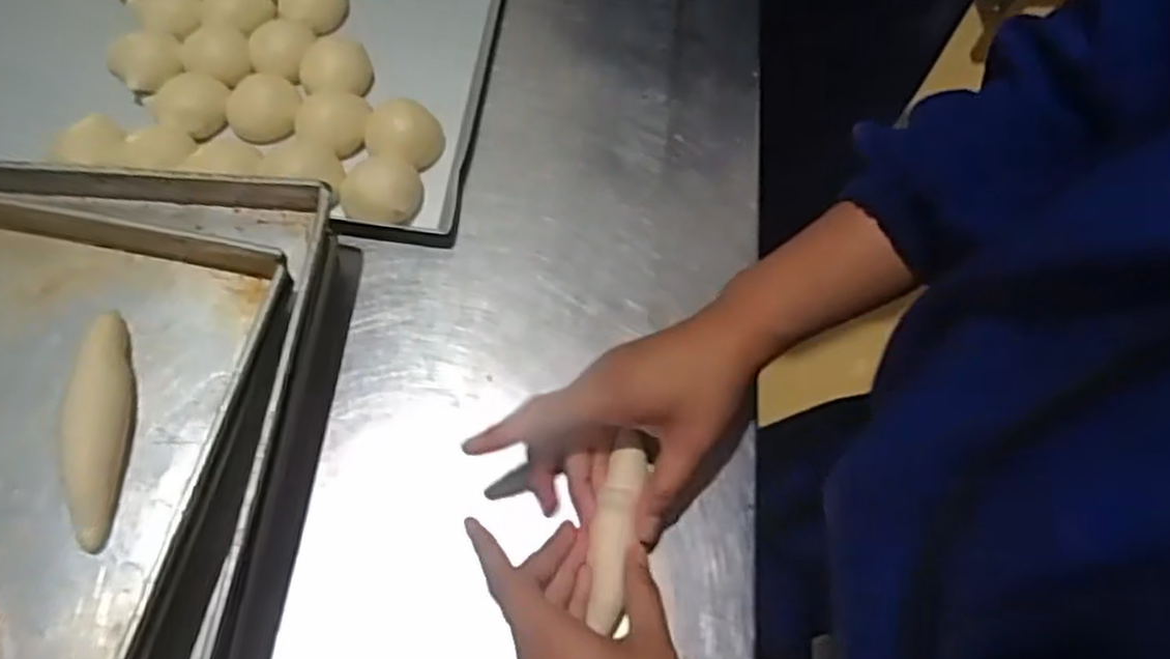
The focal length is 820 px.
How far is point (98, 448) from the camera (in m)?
0.422
